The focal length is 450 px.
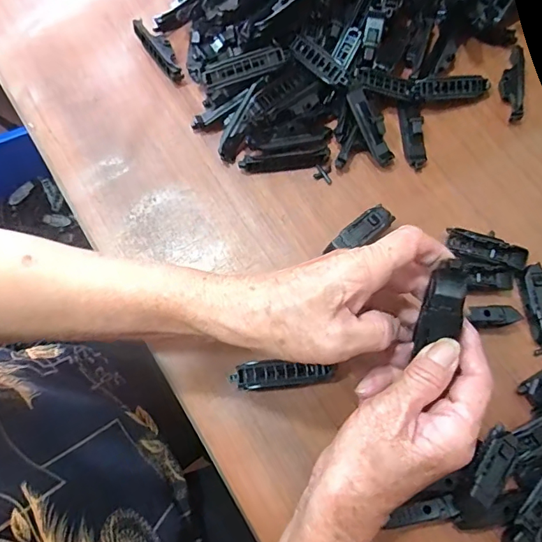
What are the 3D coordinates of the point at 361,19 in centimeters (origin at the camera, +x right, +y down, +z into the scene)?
(8.8, -24.3, 43.1)

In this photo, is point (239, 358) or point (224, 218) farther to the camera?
point (224, 218)

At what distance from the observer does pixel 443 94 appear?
417mm

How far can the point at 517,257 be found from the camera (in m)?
0.381

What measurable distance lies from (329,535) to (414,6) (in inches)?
18.33

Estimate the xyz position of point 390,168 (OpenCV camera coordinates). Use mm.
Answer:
(112, -96, 420)

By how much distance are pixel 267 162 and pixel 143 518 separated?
312mm

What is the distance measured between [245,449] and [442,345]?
17.9 cm

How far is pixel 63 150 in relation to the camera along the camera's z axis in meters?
0.424

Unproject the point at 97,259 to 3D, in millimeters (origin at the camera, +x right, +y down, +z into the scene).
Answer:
(-107, -7, 275)

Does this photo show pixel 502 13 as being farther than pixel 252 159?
Yes

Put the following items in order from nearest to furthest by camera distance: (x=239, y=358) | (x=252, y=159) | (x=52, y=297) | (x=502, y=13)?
(x=52, y=297), (x=239, y=358), (x=252, y=159), (x=502, y=13)

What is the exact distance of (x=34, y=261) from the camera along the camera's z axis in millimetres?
267

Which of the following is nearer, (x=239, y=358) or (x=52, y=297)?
(x=52, y=297)

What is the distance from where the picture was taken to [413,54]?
0.443m

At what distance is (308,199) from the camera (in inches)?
16.10

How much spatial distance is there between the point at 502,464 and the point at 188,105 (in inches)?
15.86

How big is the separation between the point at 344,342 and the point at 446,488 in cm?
16.5

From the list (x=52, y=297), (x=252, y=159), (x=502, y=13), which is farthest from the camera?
(x=502, y=13)

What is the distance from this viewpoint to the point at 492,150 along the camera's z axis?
427 millimetres

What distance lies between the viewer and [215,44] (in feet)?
1.376

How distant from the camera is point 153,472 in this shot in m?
0.397

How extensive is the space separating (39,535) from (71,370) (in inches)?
7.45
